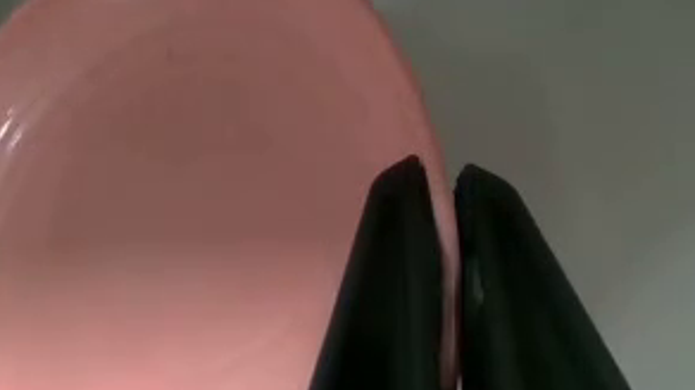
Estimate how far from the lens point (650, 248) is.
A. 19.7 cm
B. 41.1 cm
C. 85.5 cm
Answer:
A. 19.7 cm
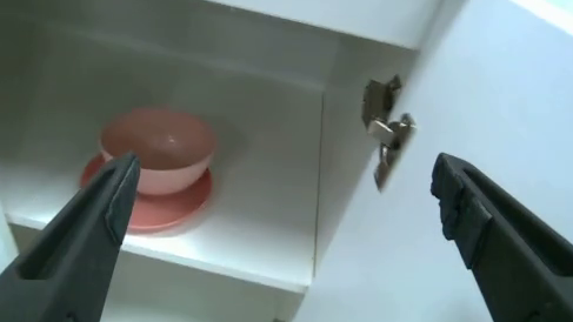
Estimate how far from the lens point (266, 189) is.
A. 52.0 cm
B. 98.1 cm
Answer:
A. 52.0 cm
